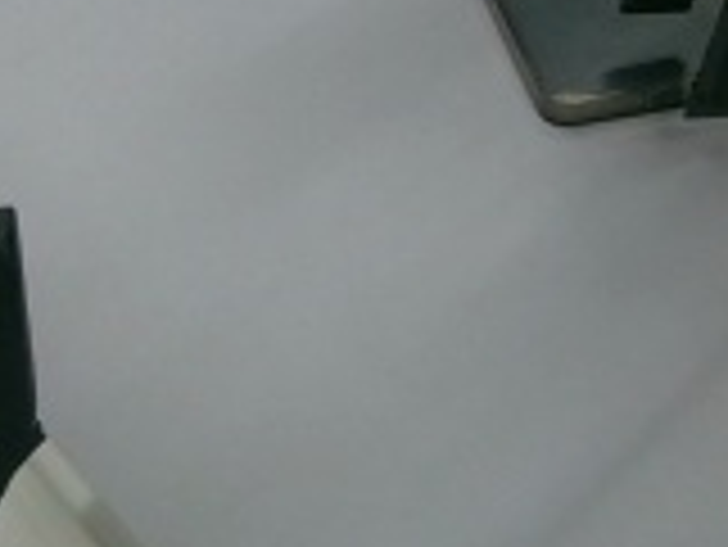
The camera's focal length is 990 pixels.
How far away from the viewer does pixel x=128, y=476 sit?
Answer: 22.4 cm from the camera.
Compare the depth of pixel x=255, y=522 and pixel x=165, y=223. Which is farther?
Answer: Pixel x=165, y=223 is more distant.
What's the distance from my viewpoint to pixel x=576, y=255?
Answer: Its depth is about 25.8 cm.
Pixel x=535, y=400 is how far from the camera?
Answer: Estimated at 22.9 cm.
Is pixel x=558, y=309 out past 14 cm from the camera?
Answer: Yes
